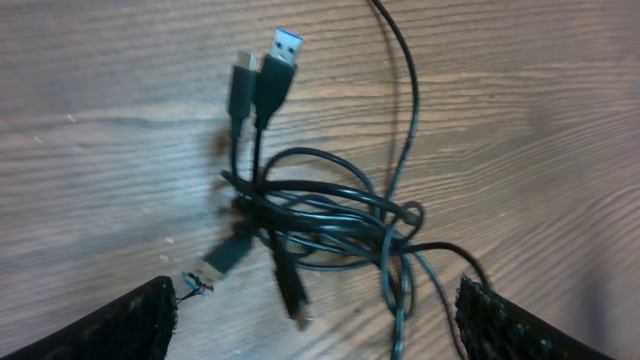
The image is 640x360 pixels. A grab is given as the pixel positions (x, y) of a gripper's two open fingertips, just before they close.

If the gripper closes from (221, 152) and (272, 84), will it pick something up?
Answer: No

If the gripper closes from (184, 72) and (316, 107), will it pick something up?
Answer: Yes

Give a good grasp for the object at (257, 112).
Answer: [[176, 106], [318, 119]]

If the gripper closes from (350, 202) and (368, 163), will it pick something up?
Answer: No

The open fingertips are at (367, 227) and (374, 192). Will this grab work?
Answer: Yes

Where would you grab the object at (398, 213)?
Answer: [[295, 171], [415, 226]]

